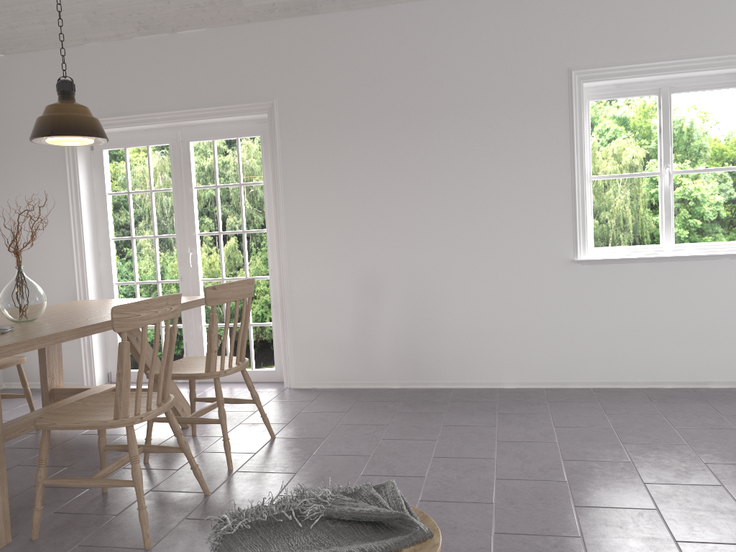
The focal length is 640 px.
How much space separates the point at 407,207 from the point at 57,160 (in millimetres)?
2771

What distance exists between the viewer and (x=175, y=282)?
504 cm

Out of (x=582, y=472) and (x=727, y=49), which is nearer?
(x=582, y=472)

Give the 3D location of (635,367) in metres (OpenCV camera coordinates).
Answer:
(1.75, 0.60, 4.17)

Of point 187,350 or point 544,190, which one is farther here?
point 187,350

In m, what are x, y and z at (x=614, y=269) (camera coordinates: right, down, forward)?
(1.61, -0.04, 4.16)

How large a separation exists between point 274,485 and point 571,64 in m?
3.15

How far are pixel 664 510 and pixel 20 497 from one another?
2.73 m

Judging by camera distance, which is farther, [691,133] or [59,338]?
[691,133]

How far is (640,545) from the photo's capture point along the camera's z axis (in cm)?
216

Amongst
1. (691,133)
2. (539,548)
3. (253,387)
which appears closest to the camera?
(539,548)

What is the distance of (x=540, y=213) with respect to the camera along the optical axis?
422cm

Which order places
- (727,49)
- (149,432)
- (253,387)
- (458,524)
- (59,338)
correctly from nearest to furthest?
(458,524) < (59,338) < (149,432) < (253,387) < (727,49)

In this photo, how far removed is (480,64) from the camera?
167 inches

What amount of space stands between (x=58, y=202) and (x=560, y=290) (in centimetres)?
382

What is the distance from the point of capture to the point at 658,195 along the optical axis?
4.26 meters

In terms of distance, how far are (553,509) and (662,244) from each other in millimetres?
2454

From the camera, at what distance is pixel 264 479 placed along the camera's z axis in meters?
2.93

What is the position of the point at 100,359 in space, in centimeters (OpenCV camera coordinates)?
(-215, 67, 512)

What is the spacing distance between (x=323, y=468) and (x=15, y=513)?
132 cm

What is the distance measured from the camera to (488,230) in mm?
4304

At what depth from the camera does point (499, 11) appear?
418 cm

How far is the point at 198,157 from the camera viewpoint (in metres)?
4.92
